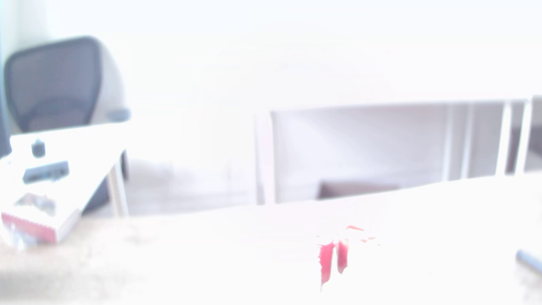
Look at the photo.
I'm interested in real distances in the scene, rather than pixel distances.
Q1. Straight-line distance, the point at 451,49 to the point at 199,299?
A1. Close to 173.8 cm.

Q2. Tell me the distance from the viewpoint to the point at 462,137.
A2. The point at 462,137 sits about 215.3 cm away.

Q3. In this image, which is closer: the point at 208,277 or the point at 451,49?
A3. That's the point at 208,277.

